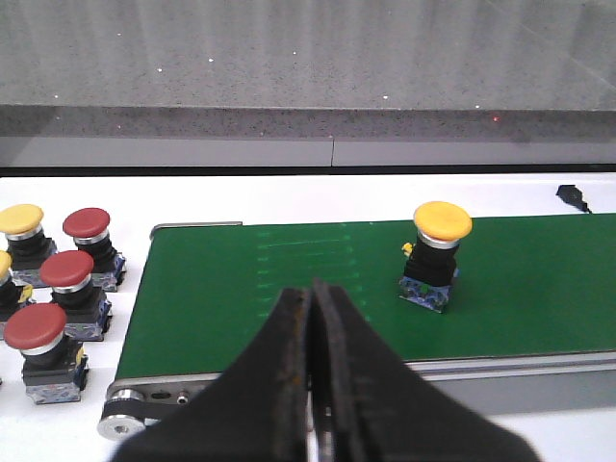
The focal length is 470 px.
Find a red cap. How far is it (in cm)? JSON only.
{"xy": [37, 322], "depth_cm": 32.1}
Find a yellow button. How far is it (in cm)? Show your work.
Position in the image: (441, 220)
Endpoints: (415, 220), (471, 220)
Size in the image = 471 - 415 = 56 px
Actual size ~ 3.8 cm
Depth = focal length * actual size / size in the image = 470 * 3.8 / 56 = 31.9 cm
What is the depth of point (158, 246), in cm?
39.6
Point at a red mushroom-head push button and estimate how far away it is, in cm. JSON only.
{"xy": [67, 269], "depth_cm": 36.2}
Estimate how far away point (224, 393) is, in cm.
6.8
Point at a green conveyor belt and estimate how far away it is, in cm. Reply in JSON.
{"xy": [535, 288], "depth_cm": 37.0}
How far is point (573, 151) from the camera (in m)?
0.628
